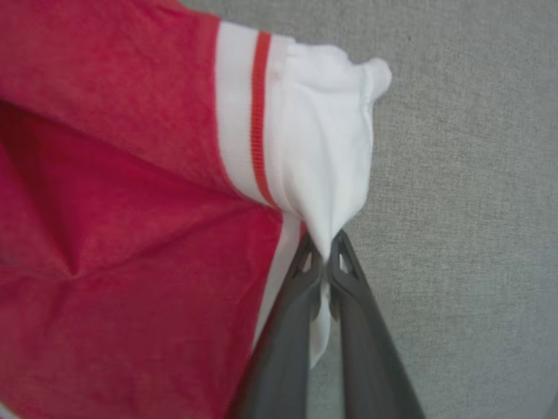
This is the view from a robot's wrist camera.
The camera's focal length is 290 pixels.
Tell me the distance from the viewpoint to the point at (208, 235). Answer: 11.1 centimetres from the camera.
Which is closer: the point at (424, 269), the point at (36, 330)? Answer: That's the point at (36, 330).
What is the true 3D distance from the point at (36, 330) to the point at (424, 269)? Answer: About 15.4 centimetres apart.
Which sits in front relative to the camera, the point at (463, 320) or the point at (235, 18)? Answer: It's the point at (235, 18).
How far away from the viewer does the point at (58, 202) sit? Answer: Maybe 10.1 centimetres.
